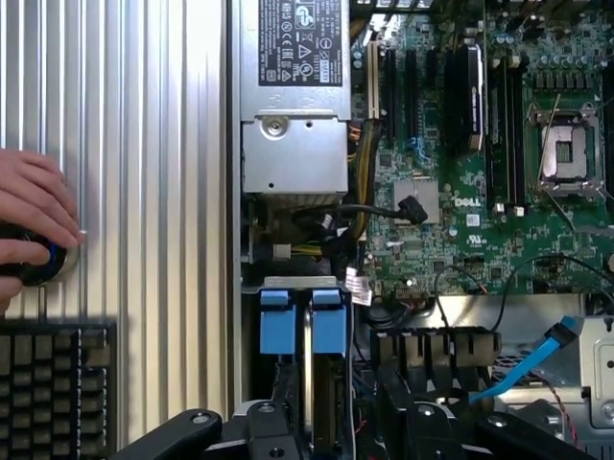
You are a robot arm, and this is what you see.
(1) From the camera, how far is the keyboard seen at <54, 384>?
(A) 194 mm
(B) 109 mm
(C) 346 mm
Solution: (C) 346 mm
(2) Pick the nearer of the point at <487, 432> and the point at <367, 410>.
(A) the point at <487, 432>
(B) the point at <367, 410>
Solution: (A) the point at <487, 432>
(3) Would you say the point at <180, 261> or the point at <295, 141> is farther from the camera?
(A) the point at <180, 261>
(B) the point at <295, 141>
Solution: (A) the point at <180, 261>
